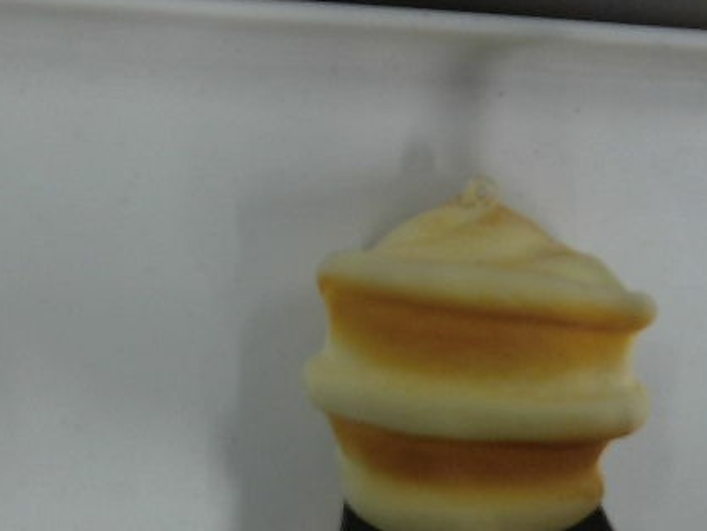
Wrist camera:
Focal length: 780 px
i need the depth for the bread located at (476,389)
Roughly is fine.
Depth: 5 inches.
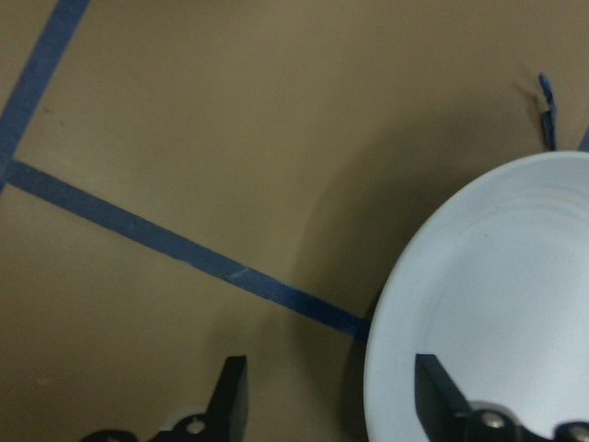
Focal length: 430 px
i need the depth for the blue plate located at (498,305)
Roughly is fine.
Depth: 9 inches.
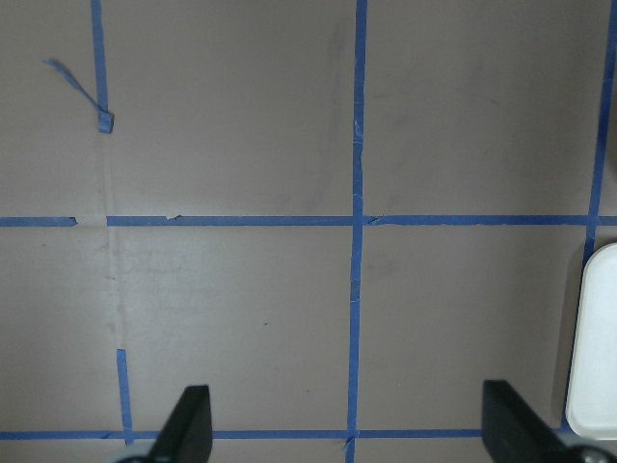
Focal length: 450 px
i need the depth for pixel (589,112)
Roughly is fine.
Depth: 17 inches.
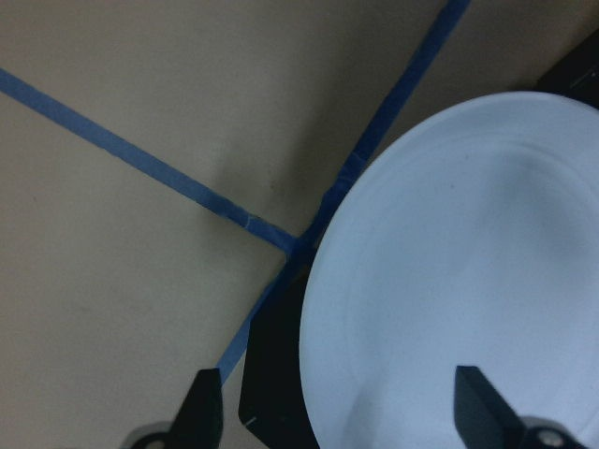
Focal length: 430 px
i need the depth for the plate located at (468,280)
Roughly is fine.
Depth: 8 inches.
